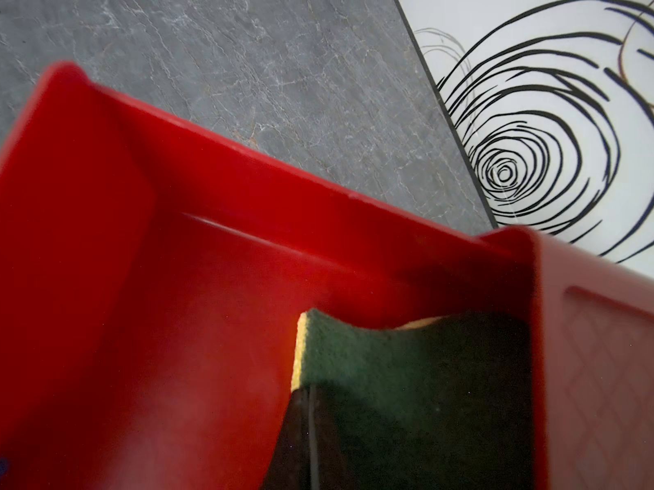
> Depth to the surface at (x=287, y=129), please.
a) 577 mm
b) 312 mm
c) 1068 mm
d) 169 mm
b) 312 mm
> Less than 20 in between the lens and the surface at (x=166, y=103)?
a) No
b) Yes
b) Yes
